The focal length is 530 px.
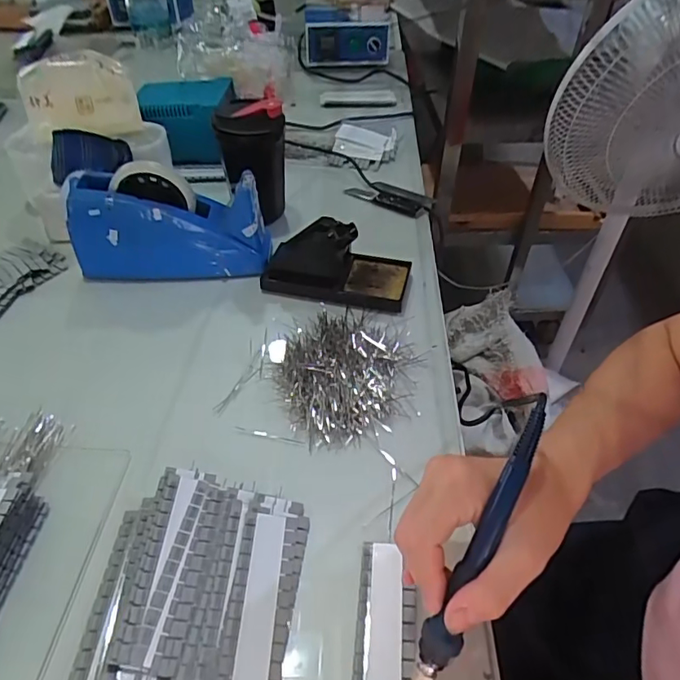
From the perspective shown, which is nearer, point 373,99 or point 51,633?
point 51,633

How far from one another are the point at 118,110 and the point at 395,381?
0.479 metres

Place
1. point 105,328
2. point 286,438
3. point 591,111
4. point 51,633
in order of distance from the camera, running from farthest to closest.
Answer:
point 591,111 → point 105,328 → point 286,438 → point 51,633

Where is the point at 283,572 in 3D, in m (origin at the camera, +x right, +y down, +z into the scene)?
(-0.040, 0.163, 0.371)

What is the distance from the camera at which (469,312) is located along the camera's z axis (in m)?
1.103

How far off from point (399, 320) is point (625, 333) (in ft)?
4.537

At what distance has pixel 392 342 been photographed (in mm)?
542

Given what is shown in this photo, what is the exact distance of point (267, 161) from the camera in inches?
25.15

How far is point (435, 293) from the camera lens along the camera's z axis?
2.006 ft

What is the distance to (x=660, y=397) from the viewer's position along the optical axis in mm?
407

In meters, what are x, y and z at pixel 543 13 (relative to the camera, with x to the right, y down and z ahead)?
(0.486, -0.780, 1.266)

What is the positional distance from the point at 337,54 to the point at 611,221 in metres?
0.636

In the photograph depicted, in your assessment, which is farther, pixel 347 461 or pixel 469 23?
pixel 469 23

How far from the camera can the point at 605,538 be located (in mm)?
486

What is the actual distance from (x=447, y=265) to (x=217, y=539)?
119.2 centimetres

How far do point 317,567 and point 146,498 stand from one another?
0.473 ft

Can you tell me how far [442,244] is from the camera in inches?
55.72

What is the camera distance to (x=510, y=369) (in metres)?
1.009

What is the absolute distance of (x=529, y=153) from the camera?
4.680 feet

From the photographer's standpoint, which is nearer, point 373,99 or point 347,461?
point 347,461

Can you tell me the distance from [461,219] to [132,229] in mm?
1030

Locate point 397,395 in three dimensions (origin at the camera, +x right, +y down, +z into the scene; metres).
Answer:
(0.053, 0.051, 0.492)

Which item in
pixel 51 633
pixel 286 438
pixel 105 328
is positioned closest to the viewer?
pixel 51 633
